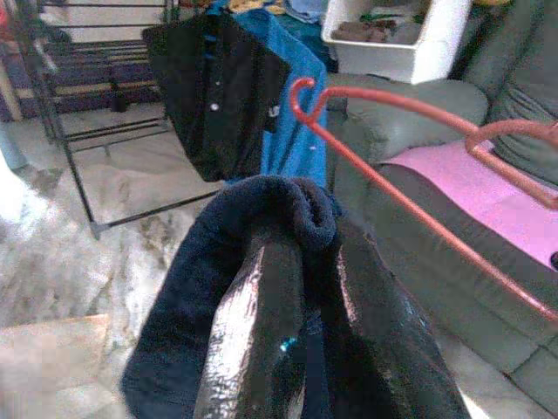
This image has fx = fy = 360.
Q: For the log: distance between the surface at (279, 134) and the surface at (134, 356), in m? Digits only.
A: 0.957
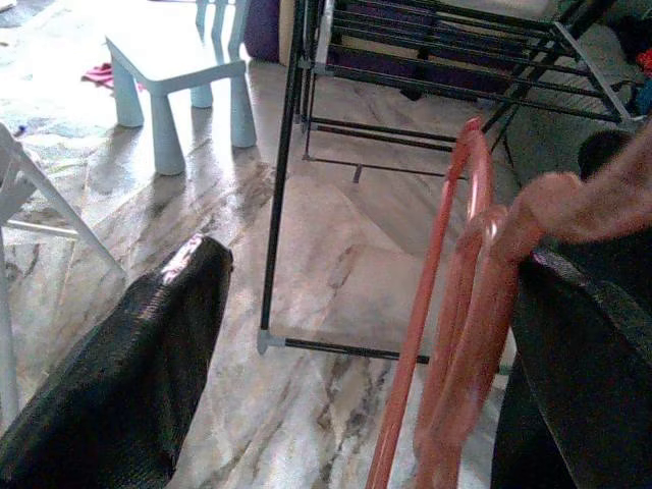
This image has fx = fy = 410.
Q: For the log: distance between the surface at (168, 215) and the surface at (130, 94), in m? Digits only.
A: 0.445
